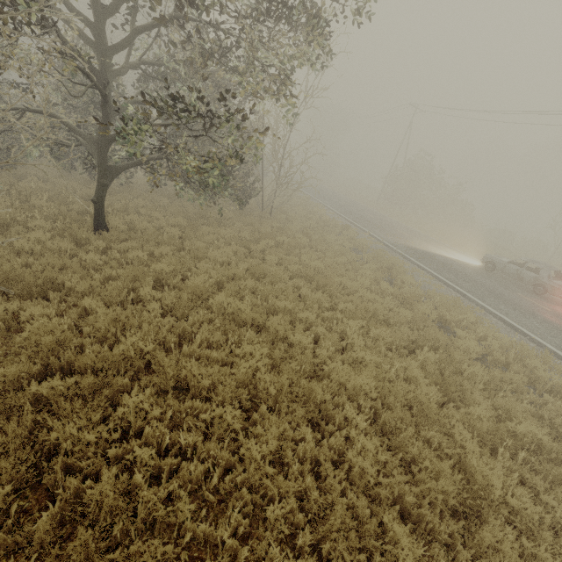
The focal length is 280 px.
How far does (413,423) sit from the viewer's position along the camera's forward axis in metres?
4.80

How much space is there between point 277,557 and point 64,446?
108 inches

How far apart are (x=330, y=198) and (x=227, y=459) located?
96.2ft

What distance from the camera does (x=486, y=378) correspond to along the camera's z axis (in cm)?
642

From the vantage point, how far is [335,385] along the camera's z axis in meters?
5.27

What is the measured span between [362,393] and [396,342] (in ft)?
8.64

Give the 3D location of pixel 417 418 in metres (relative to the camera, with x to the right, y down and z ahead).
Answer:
(2.50, 2.51, 5.14)

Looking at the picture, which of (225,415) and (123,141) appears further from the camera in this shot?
(123,141)

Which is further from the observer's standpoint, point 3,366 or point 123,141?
point 123,141

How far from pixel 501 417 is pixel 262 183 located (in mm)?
14283

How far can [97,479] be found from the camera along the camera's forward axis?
3.45 meters

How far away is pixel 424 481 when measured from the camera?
158 inches

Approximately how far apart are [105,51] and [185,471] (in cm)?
1016

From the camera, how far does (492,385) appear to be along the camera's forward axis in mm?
6262

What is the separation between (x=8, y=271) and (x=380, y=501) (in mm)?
8033

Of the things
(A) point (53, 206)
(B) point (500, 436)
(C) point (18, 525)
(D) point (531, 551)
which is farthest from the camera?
(A) point (53, 206)

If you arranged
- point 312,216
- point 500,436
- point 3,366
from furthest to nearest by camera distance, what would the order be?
1. point 312,216
2. point 500,436
3. point 3,366

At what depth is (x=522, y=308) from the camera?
11.7m

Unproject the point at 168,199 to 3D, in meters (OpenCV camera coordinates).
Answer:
(-6.21, -4.47, 15.45)

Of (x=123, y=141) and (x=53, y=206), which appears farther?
(x=53, y=206)

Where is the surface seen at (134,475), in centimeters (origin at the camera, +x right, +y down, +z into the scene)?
(-173, 230, 332)
